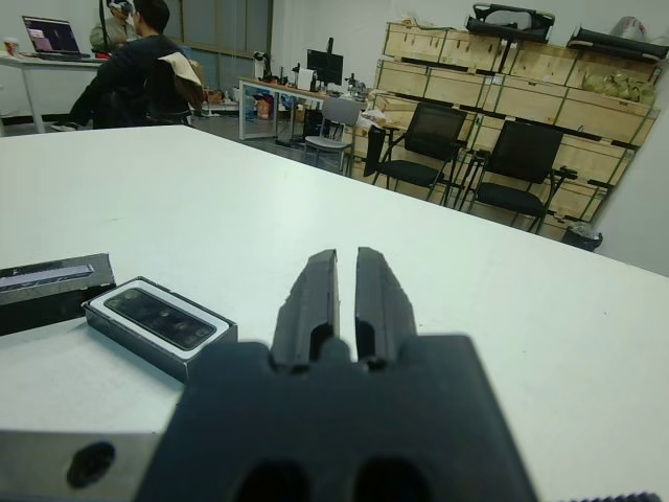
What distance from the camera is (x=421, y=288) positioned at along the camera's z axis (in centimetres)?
36.5

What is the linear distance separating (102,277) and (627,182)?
2881mm

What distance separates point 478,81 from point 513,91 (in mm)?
282

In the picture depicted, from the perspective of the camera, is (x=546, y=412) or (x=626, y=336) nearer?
(x=546, y=412)

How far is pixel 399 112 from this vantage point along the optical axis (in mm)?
2731

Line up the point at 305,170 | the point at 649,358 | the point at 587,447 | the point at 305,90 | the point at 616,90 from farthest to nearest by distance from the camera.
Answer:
the point at 305,90, the point at 616,90, the point at 305,170, the point at 649,358, the point at 587,447

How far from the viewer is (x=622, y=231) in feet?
6.914

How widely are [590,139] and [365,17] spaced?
2.896 meters

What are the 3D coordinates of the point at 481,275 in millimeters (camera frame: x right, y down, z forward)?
(182, 10, 416)

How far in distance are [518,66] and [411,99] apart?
0.826 meters

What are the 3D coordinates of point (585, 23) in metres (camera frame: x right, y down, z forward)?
(1.739, -1.769, 2.156)

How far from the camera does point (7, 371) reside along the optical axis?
0.194 m

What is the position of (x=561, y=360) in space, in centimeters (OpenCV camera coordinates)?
(20.9, 8.9, 29.8)

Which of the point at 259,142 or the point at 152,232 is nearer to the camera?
the point at 152,232

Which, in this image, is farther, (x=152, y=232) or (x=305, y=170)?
(x=305, y=170)

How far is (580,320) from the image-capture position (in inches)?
14.31

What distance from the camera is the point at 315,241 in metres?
0.422

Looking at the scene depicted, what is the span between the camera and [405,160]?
2661 millimetres

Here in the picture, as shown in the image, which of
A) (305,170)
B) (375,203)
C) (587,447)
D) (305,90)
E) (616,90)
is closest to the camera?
(587,447)

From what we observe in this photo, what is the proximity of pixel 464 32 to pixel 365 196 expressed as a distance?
264.1 centimetres

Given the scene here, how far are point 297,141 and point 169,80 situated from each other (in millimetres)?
1816

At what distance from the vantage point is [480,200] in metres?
2.189

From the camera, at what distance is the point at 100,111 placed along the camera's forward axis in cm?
199.1
